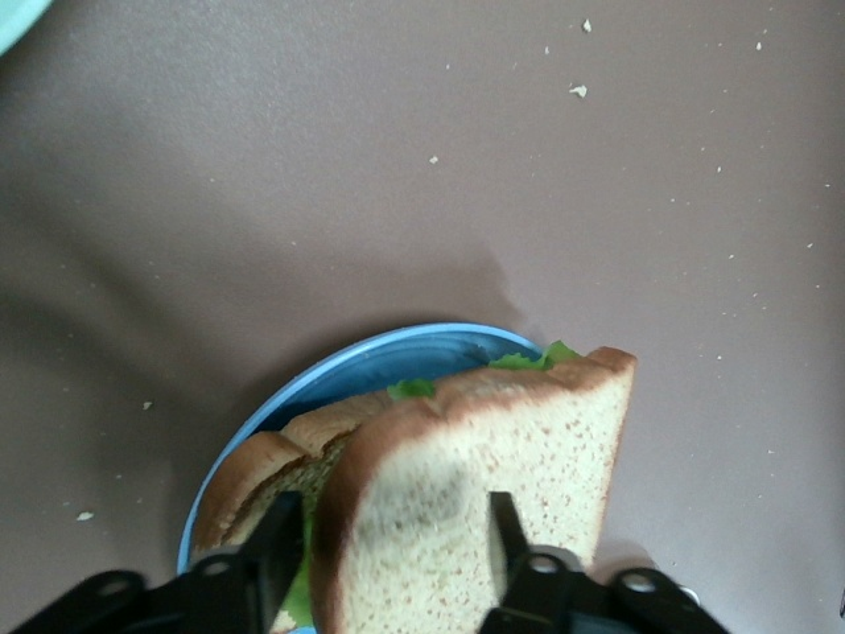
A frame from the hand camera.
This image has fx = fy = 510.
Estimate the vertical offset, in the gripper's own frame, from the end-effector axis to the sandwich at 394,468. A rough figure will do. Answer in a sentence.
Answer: The TCP, moving up or down in the tool frame to center on the sandwich at 394,468, needs to go 0.02 meters up.
